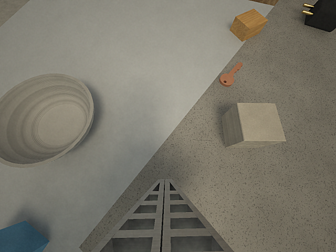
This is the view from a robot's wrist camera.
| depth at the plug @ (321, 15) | 0.195 m |
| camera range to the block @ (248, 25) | 0.182 m |
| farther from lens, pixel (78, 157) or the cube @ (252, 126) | pixel (78, 157) |
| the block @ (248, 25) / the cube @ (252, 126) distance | 0.164 m |
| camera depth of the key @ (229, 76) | 0.171 m |
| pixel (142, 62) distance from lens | 0.181 m |
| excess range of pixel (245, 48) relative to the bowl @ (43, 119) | 0.047 m |
